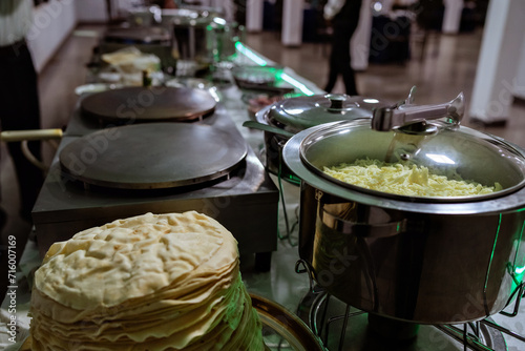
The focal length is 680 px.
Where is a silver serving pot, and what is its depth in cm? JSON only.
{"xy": [306, 119], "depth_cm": 198.3}
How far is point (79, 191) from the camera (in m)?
1.848
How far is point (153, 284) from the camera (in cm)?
136.3
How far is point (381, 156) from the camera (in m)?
1.877
